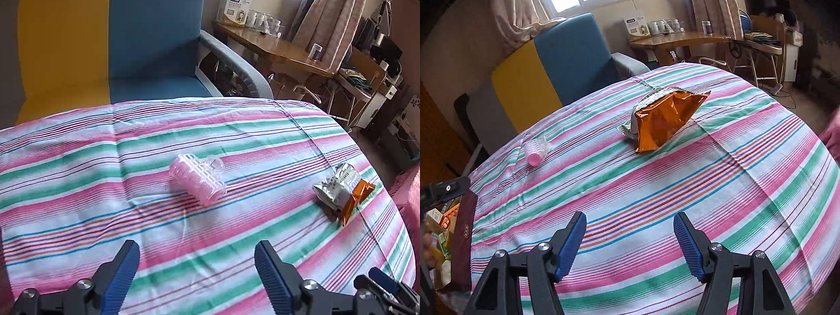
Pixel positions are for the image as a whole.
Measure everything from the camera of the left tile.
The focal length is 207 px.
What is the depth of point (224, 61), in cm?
59.0
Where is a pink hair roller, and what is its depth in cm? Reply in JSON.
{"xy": [198, 178], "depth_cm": 22.7}
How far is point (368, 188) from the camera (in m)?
0.256
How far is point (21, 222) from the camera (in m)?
0.175
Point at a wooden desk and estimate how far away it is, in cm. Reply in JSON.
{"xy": [275, 47], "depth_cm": 72.3}
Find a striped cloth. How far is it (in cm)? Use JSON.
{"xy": [168, 221], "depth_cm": 22.1}
